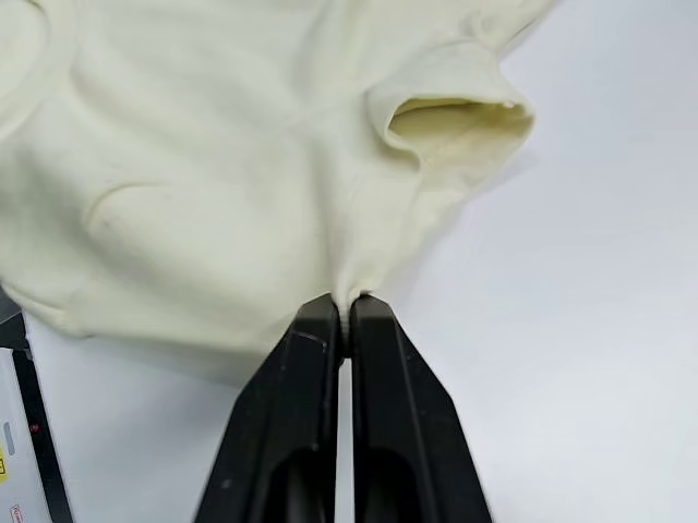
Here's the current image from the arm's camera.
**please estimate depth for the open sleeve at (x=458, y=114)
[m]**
0.134 m

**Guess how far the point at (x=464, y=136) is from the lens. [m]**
0.134 m

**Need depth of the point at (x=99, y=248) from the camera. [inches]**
4.9 in

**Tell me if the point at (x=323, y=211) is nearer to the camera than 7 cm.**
no

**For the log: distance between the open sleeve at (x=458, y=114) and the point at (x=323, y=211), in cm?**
7.1 cm

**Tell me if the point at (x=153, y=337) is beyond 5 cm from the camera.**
yes

